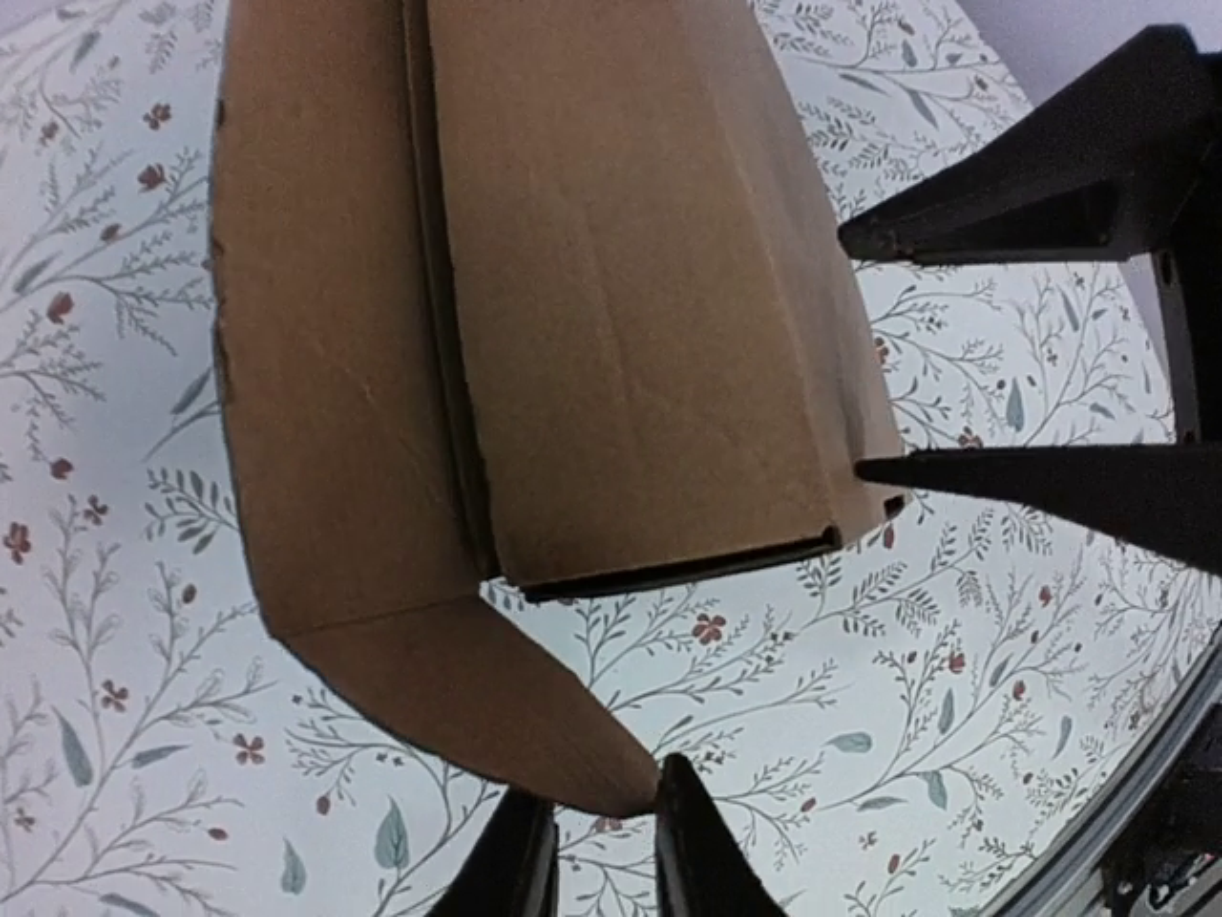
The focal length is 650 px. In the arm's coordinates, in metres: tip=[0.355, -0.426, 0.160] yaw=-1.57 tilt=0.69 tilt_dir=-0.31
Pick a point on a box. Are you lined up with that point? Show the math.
Box: at (554, 348)
Where the gripper would land, going straight down: (509, 670)
Gap right in the picture ≈ -0.008 m (as if seen from straight overhead; perspective puts the point's pixel right of the landing spot)
Gap up in the picture ≈ 0.073 m
Picture right, in the arm's axes = (cos(yaw), sin(yaw)) = (cos(-1.57), sin(-1.57)) = (0.001, -1.000)
Picture up, in the arm's axes = (-sin(yaw), cos(yaw)) = (1.000, 0.001)
Move = gap right × picture right + gap up × picture up = -0.008 × (0.001, -1.000) + 0.073 × (1.000, 0.001) = (0.073, 0.008) m
Goal = tip + move = (0.355, -0.426) + (0.073, 0.008) = (0.428, -0.418) m
Length of the move = √(0.073² + 0.008²) = 0.073 m
Lined up (within 0.02 m)? 0.073 ≥ 0.02, so no
